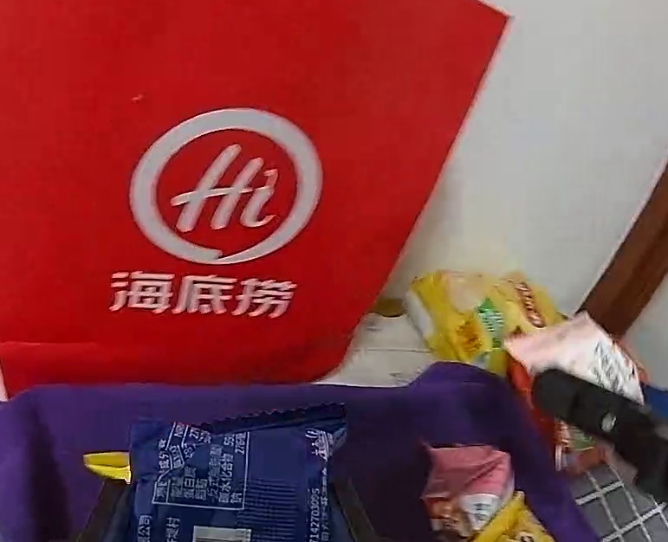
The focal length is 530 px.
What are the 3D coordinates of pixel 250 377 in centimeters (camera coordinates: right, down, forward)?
(-5.1, 6.6, 32.3)

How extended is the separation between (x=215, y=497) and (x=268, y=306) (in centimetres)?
19.2

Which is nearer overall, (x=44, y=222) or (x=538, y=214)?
(x=44, y=222)

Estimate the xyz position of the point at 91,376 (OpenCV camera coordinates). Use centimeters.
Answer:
(-13.7, 5.8, 27.5)

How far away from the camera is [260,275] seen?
27.2cm

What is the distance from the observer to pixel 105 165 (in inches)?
7.98

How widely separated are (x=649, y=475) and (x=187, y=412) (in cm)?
23.0

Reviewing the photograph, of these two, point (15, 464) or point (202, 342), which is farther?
point (202, 342)

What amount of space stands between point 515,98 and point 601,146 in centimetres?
15.3

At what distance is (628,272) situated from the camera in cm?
63.0

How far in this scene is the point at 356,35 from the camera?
0.671 feet

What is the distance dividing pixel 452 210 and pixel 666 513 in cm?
35.1

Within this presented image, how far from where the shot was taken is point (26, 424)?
0.226 meters

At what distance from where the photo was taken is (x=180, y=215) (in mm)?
232

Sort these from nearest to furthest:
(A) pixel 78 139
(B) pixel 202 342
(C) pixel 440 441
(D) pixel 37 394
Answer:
1. (A) pixel 78 139
2. (D) pixel 37 394
3. (B) pixel 202 342
4. (C) pixel 440 441

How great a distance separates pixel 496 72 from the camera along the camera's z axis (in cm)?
39.7

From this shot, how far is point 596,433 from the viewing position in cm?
16.7
